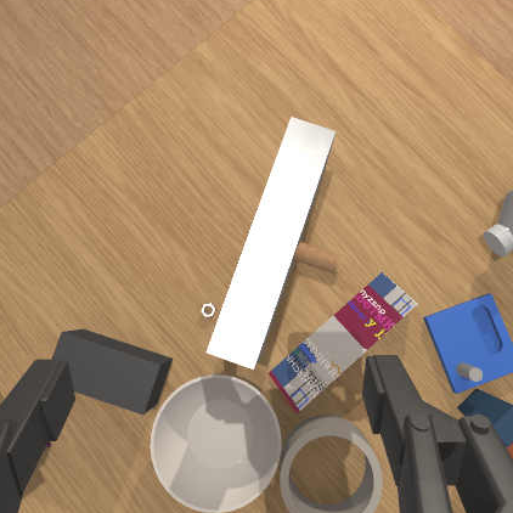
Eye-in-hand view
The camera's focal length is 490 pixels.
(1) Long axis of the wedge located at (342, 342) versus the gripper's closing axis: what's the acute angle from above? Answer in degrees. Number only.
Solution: 40
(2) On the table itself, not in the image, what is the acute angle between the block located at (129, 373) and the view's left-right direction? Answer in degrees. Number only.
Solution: 18
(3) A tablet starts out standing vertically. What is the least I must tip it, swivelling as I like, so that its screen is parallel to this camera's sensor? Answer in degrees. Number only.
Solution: 84
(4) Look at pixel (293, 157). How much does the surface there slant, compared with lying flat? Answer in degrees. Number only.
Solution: 0
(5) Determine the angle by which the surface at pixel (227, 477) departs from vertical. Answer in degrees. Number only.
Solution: 50
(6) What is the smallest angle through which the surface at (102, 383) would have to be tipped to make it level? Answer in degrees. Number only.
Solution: 0
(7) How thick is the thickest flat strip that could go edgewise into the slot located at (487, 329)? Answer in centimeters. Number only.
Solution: 1.8
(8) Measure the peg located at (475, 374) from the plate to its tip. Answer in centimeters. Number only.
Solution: 3.5
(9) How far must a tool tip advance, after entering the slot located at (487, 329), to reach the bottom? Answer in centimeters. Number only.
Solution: 0.7
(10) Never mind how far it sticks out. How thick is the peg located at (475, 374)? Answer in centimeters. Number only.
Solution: 1.3
